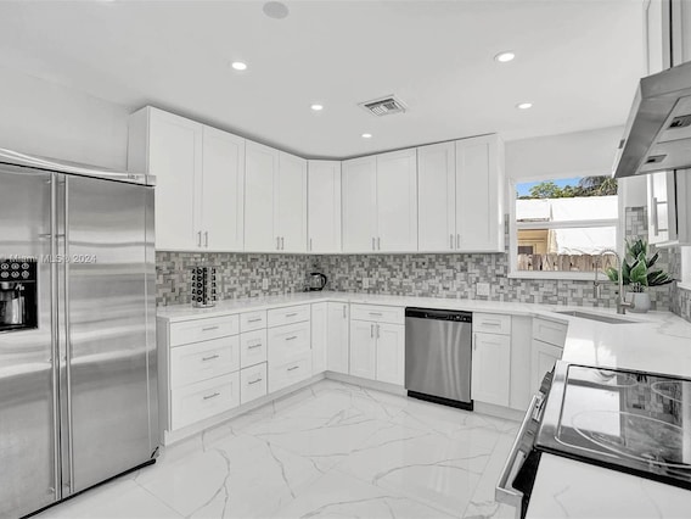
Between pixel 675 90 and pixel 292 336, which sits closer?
pixel 675 90

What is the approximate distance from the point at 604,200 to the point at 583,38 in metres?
1.93

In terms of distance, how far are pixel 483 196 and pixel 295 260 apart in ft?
7.39

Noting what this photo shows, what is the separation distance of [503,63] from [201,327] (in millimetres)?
2672

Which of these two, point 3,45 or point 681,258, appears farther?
point 681,258

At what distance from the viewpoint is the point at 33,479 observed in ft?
6.21

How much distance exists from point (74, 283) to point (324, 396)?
2404mm

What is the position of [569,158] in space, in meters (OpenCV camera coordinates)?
(2.07, -0.93, 3.65)

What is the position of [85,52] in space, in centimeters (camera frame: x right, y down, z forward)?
(-150, -119, 215)

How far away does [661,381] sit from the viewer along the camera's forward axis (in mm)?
1287

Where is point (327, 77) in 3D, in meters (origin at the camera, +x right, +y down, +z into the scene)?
(-0.12, -1.18, 2.50)

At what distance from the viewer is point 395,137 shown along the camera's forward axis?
3727 mm

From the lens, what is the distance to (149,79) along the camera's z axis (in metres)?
2.46

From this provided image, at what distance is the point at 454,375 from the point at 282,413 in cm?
155

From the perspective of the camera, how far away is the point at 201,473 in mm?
2337

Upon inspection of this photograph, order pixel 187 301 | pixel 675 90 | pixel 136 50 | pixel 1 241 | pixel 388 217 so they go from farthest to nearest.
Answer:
pixel 388 217 > pixel 187 301 > pixel 136 50 > pixel 1 241 > pixel 675 90

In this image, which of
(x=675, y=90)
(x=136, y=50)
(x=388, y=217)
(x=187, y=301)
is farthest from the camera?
(x=388, y=217)

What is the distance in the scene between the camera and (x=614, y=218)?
3.53 metres

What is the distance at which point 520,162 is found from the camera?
3863 millimetres

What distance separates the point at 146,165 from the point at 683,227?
9.94 ft

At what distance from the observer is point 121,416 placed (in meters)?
2.23

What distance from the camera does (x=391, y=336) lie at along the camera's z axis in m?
3.77

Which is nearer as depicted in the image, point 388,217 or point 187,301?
point 187,301
